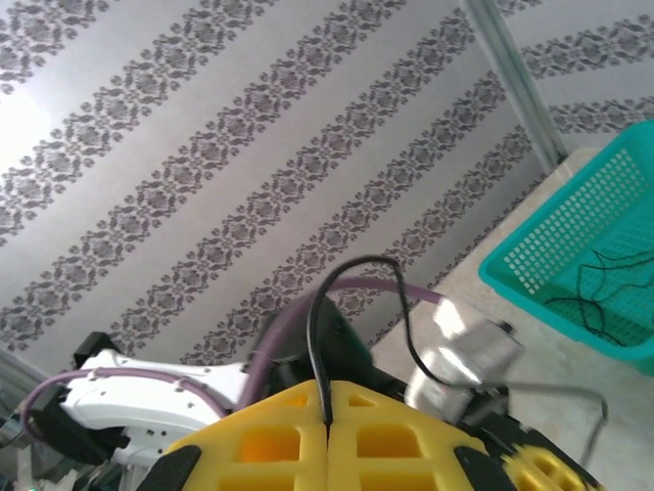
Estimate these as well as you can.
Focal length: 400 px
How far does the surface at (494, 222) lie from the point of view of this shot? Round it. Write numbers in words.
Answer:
eighty-nine centimetres
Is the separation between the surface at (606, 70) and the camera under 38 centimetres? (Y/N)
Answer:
N
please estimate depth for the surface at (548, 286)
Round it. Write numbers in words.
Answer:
sixty-two centimetres
